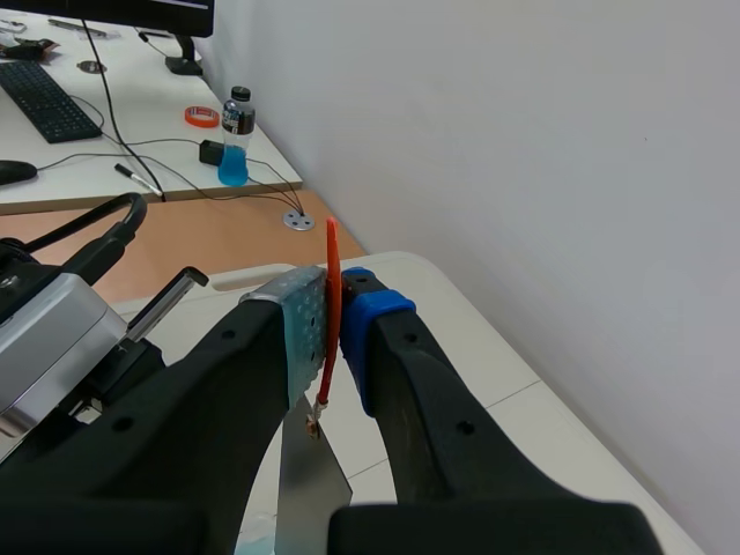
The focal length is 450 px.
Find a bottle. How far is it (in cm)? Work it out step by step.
Position in the image: (237, 120)
Edges: (234, 185), (240, 86)
Apparent size = sqrt((240 - 234)^2 + (185 - 86)^2) = 99 px
Real size ≈ 22.8 cm
Depth = focal length * real size / apparent size = 450 * 22.8 / 99 = 103.6 cm
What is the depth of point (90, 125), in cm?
106.1
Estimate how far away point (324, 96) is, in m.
1.046
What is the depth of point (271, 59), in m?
1.211
